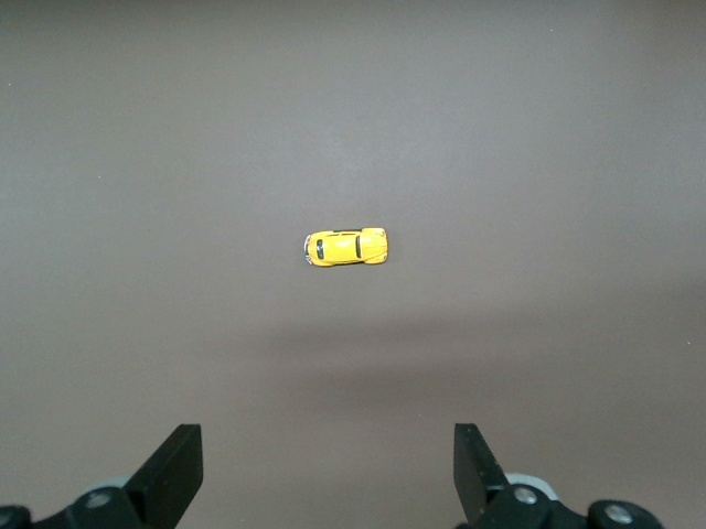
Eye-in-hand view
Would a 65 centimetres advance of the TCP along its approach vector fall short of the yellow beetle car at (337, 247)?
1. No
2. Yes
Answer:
1
